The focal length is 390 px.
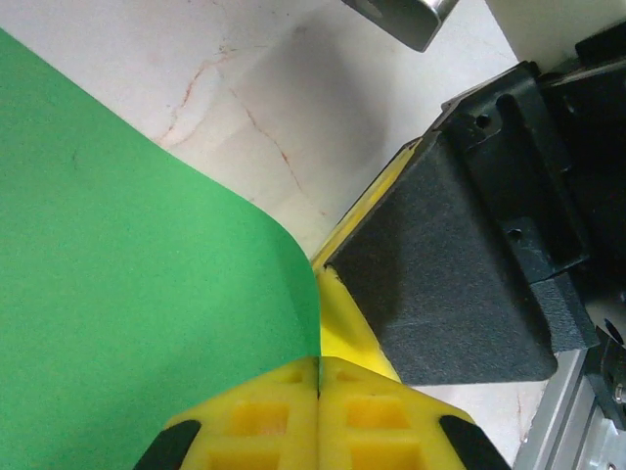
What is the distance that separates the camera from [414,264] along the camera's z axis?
0.273 ft

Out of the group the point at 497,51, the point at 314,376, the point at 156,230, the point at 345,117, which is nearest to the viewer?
the point at 314,376

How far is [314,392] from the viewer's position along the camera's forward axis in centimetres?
7.3

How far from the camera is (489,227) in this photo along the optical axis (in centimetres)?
8.0

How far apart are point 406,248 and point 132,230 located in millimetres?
68

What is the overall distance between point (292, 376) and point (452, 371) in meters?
0.04

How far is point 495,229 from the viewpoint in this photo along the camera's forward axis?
81 millimetres

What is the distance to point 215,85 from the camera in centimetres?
11.3

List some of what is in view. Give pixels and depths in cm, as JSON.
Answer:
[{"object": "sheet", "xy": [126, 294], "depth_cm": 9.6}]

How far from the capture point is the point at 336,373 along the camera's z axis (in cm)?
8.1

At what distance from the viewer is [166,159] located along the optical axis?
104mm

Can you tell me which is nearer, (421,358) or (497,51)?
(421,358)

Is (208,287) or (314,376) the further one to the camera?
(208,287)

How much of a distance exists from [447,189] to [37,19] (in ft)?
0.33

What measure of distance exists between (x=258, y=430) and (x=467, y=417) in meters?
0.04

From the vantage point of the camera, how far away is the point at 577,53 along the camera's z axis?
0.08 m

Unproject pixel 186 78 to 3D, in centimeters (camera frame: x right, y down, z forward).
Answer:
(-3.6, -4.4, 10.8)

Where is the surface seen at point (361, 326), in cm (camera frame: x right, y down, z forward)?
(1.1, 2.1, 8.9)
